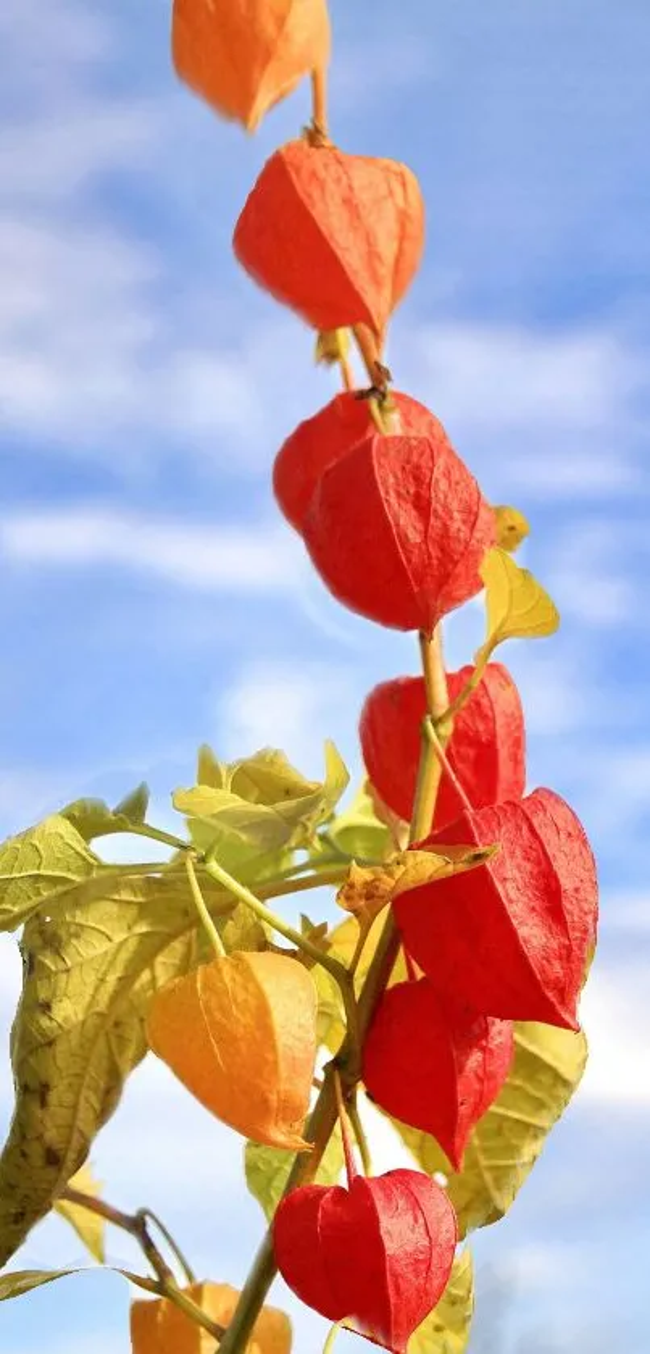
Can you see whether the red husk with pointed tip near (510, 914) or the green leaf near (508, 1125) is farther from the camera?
green leaf

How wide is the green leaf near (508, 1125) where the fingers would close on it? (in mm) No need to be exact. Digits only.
56

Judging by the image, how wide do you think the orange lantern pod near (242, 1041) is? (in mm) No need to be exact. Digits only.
47

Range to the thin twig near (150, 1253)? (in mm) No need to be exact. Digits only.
741

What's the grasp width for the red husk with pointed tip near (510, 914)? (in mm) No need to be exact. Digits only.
53

